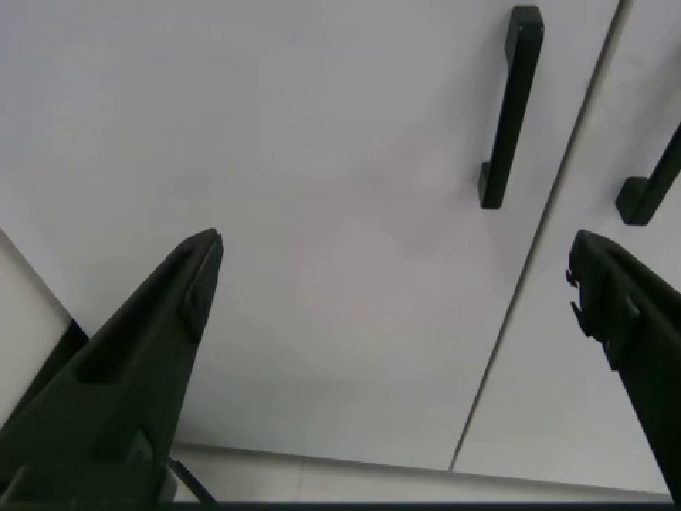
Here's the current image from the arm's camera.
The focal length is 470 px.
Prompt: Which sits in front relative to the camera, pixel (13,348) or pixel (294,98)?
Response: pixel (294,98)

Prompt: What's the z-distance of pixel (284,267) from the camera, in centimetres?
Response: 37.6cm

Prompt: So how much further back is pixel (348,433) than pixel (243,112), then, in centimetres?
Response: 32.7cm

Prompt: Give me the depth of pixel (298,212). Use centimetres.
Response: 33.0cm

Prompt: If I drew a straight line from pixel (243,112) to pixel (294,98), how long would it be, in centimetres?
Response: 3.2cm

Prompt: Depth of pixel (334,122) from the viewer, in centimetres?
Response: 27.3cm

